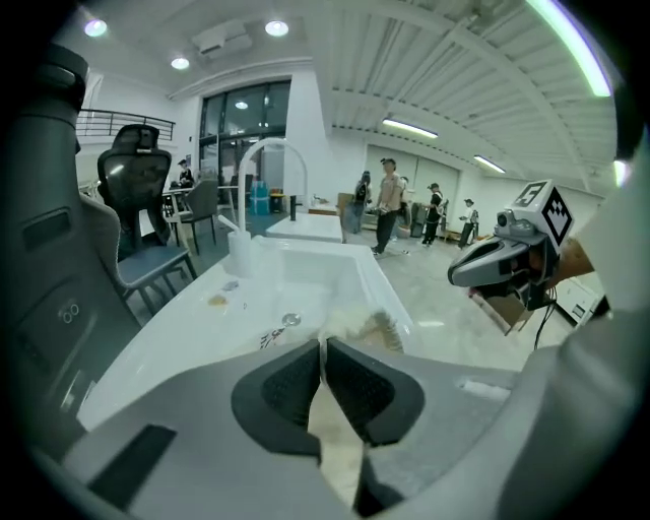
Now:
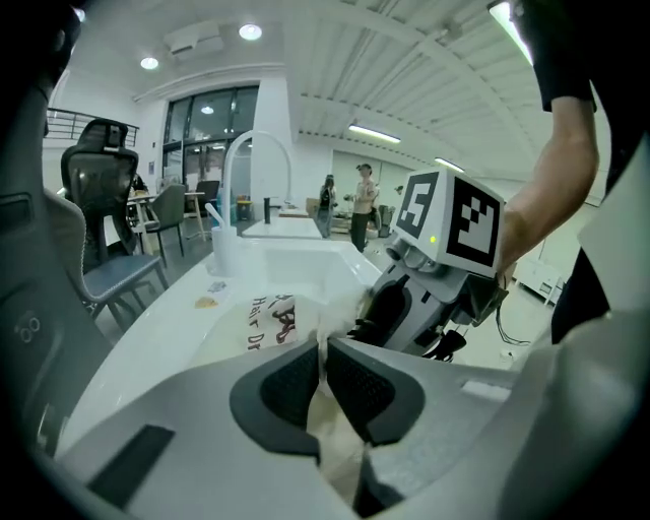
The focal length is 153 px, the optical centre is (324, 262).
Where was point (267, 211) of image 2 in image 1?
[293, 209]
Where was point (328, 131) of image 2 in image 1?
[362, 125]
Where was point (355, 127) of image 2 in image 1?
[390, 121]
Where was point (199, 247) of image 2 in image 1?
hidden
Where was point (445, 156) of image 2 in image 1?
[484, 155]
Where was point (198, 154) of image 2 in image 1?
[234, 148]
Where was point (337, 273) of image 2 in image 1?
[349, 280]
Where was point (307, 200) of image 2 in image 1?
[339, 195]
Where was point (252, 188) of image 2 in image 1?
[285, 181]
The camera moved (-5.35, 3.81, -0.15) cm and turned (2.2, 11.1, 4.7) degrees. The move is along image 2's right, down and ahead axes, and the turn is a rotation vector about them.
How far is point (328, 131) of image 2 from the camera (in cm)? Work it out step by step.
In image 1: (362, 125)
Lens distortion: too large to triangulate
Estimated depth: about 330.4 cm
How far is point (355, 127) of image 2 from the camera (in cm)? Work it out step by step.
In image 1: (390, 121)
Lens distortion: too large to triangulate
Estimated depth: about 245.6 cm
